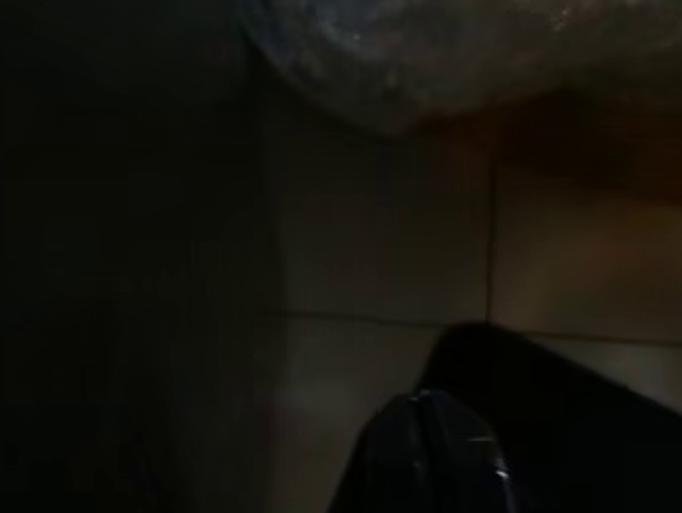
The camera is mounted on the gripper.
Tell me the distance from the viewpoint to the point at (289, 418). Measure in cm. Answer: 65.6 cm.
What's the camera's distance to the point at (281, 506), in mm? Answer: 619 mm.
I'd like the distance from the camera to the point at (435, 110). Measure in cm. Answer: 46.1 cm.
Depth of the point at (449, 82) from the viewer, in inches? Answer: 17.2 in.
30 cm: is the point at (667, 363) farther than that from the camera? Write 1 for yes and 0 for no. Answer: 1
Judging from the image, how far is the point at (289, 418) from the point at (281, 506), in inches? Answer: 3.0 in.
